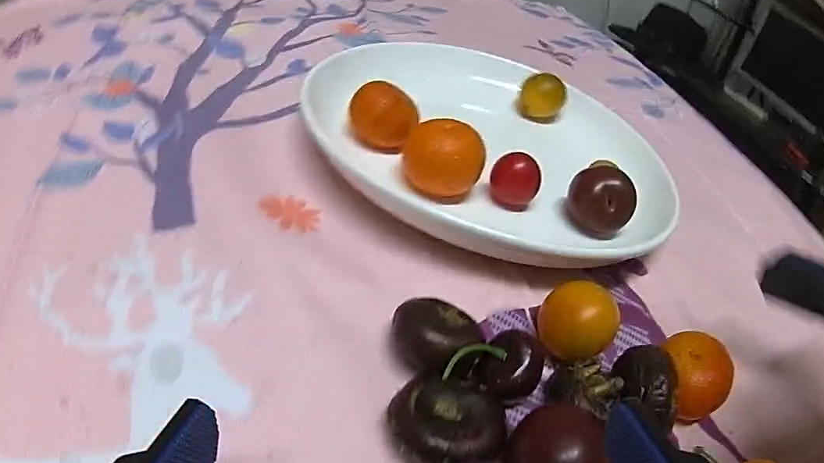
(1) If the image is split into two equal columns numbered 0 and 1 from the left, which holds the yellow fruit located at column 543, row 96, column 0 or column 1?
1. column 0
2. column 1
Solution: 2
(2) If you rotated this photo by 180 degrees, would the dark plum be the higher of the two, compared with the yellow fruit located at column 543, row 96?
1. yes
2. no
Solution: 1
